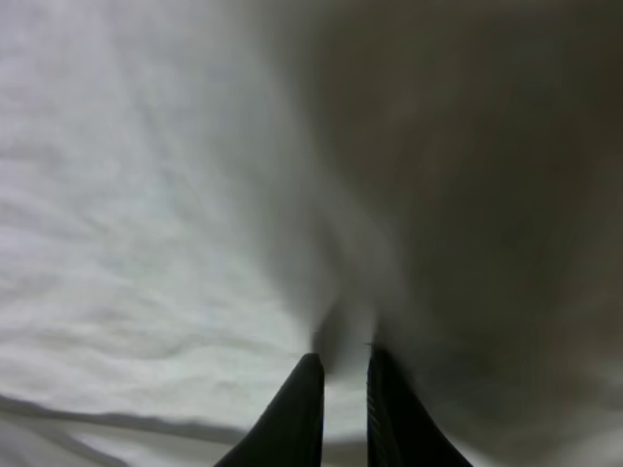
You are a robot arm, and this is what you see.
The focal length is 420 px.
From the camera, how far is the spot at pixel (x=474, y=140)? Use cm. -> 6.9
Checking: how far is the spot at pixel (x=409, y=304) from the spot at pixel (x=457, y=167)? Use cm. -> 3.0
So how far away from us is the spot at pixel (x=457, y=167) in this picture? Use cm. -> 7.2
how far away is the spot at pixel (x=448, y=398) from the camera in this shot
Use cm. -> 9.5
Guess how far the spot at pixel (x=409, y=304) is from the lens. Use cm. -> 8.6
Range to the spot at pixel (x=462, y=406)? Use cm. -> 9.5
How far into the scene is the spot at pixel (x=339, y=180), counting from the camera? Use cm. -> 7.9
